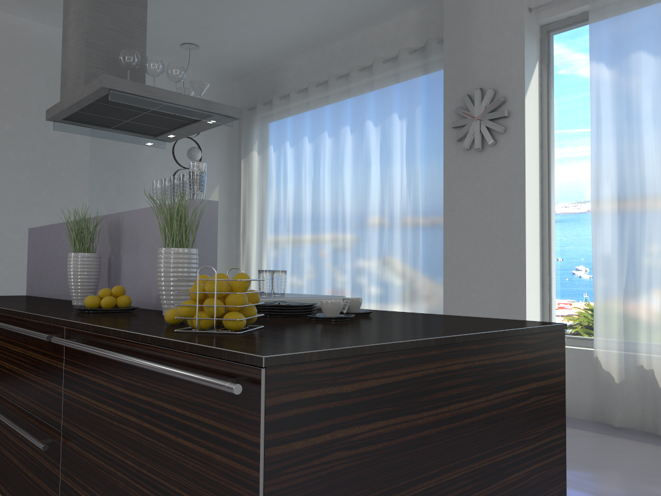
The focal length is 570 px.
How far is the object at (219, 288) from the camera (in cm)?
153.7
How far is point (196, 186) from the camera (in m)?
2.287
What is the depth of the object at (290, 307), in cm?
218.2
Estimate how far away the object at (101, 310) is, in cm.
229.1
